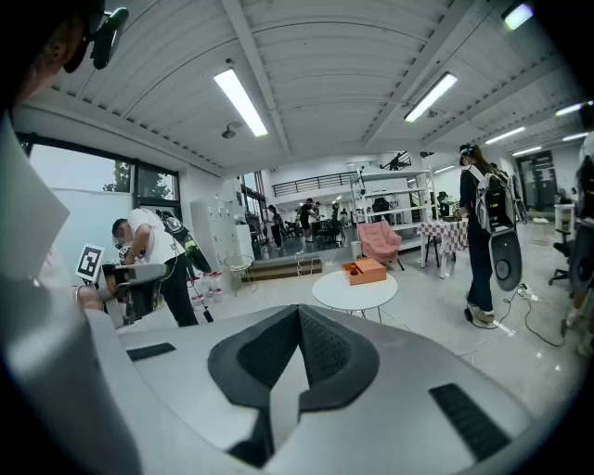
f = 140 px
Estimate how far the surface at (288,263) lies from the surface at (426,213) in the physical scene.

~12.7ft

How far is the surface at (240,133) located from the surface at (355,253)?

About 11.8ft, straight-line.

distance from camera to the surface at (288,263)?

Roughly 11.0ft.

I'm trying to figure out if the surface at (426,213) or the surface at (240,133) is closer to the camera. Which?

The surface at (240,133).

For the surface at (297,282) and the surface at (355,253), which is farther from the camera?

I think the surface at (355,253).

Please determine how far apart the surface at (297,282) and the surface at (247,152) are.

Somewhere around 10.4ft.

